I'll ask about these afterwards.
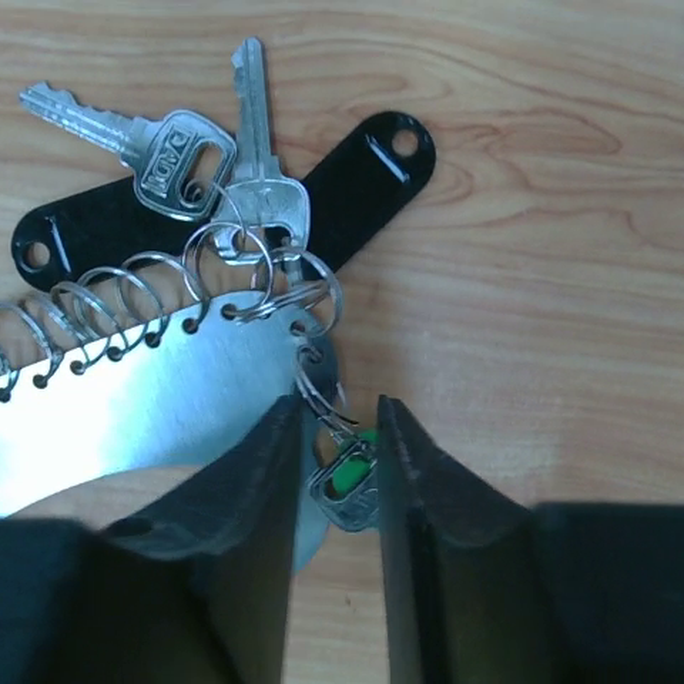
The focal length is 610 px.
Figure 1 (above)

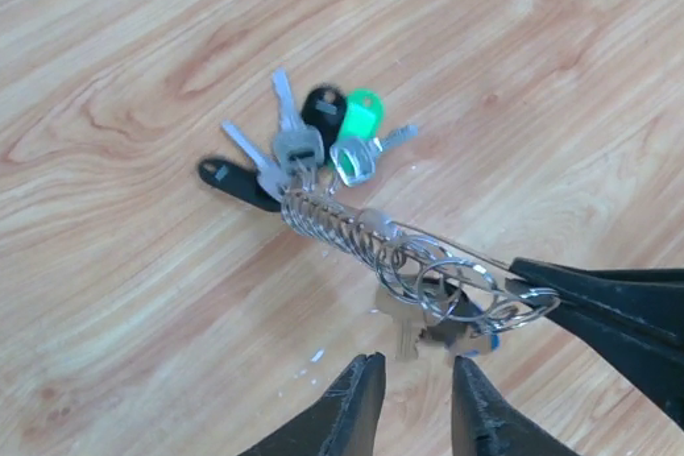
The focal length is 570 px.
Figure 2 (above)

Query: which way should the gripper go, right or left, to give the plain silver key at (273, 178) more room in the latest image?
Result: right
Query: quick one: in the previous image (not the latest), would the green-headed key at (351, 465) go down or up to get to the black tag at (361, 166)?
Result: up
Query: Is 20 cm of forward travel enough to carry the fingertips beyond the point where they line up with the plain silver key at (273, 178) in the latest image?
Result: yes
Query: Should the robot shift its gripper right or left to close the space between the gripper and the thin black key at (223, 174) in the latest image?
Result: left
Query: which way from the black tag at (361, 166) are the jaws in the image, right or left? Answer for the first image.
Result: left
